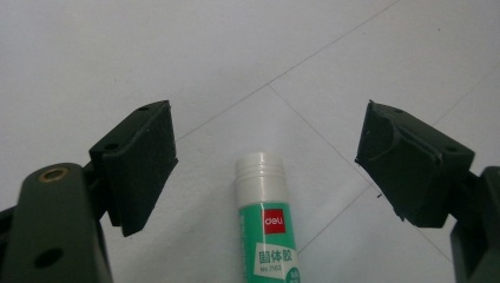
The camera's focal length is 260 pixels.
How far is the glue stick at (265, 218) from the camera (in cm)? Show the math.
Actual size ≈ 2.2 cm
Endpoints: (241, 222), (290, 215)
Size in the image = √((290 - 241)² + (222 - 215)²) = 49 px
Distance from the camera = focal length × actual size / size in the image = 260 × 2.2 / 49 = 11.7 cm
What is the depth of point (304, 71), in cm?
18.2
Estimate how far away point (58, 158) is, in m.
0.148
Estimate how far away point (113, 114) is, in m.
0.163
